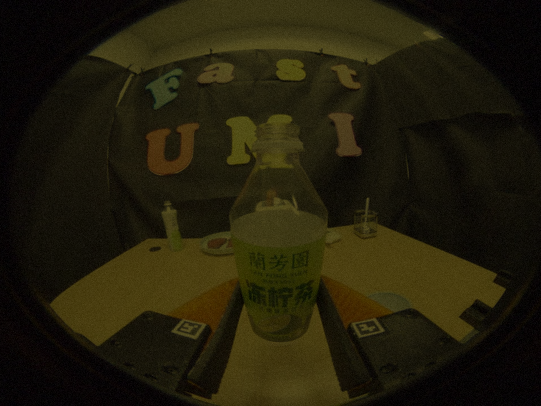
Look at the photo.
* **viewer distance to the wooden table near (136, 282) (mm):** 338
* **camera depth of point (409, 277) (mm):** 273
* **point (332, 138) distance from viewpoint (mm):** 851
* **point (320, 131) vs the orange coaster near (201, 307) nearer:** orange coaster near (201, 307)
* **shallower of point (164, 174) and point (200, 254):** point (200, 254)
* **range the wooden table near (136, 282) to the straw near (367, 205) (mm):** 831
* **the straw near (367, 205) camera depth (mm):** 633
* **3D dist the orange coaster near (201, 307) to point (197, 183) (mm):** 825
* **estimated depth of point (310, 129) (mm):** 852
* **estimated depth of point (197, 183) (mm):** 829
